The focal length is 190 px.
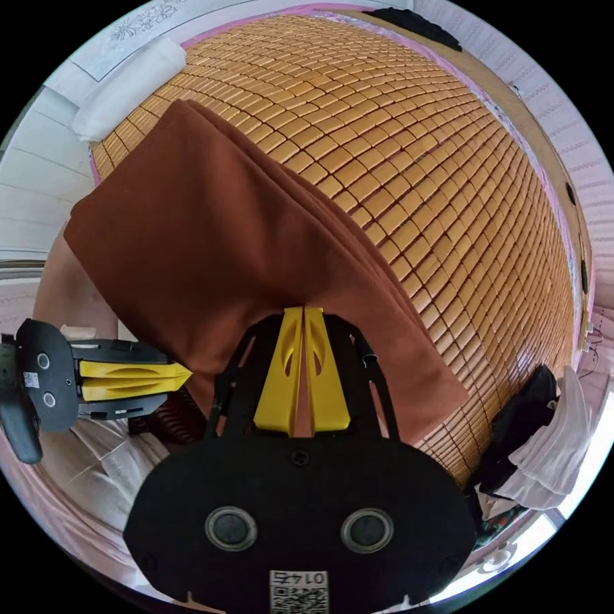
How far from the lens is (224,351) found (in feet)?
0.494

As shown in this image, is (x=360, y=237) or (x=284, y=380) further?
(x=360, y=237)

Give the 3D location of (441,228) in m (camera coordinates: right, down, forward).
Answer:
(0.131, -0.076, 0.149)

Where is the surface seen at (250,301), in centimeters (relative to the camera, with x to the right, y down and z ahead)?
(-4.4, -0.4, 14.2)

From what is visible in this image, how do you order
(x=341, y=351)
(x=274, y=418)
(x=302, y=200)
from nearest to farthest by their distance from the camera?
(x=274, y=418) → (x=341, y=351) → (x=302, y=200)

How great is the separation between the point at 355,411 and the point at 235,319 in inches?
4.54

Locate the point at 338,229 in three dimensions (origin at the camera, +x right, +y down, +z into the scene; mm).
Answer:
(24, -57, 132)

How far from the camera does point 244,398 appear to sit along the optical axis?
0.213 feet

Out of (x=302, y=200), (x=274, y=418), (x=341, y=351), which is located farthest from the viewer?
(x=302, y=200)

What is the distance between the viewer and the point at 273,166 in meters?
0.125

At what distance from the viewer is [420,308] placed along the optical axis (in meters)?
0.162

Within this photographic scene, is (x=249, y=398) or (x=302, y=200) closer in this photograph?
(x=249, y=398)

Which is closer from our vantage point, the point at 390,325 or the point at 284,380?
the point at 284,380

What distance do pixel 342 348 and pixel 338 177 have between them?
0.146 meters

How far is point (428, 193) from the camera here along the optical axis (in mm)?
144

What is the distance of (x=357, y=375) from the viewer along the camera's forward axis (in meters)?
0.075

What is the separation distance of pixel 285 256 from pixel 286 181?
0.060 metres

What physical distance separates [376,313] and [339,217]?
0.080 m

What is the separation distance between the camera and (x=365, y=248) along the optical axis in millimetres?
143

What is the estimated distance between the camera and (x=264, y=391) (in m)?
0.069

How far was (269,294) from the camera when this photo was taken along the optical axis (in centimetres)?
14.1

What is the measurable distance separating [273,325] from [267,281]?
48 mm

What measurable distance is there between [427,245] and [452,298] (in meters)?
0.061
